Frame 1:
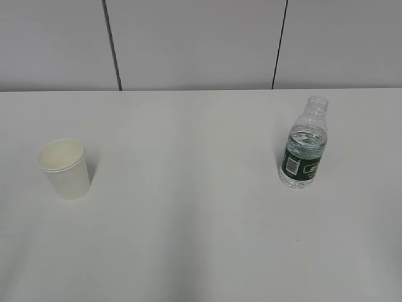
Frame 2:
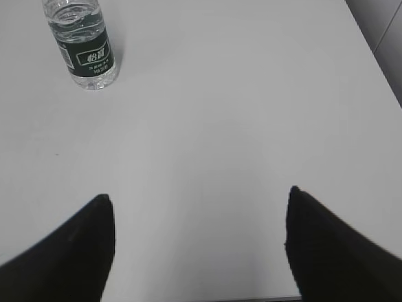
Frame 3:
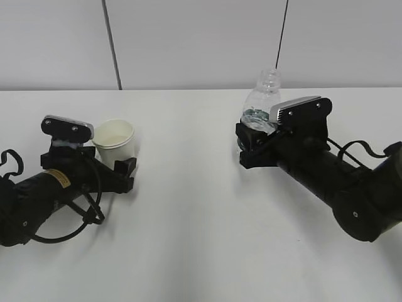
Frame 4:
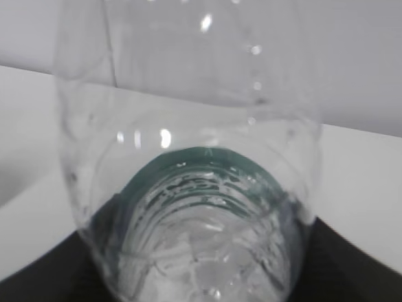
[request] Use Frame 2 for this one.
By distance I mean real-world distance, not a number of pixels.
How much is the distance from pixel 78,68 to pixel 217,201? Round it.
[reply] 23 centimetres
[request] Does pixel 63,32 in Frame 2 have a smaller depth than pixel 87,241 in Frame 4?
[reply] no
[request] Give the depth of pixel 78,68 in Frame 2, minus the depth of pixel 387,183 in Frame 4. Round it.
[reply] 11 centimetres
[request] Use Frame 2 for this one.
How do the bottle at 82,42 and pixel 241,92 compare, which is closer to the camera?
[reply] the bottle at 82,42
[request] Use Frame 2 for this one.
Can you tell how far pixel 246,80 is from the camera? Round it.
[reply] 46 centimetres
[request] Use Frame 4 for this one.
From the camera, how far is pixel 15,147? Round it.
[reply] 38 centimetres
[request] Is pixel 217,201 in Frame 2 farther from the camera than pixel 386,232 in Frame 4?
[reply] yes
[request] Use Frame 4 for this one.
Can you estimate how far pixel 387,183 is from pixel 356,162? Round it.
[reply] 3 centimetres
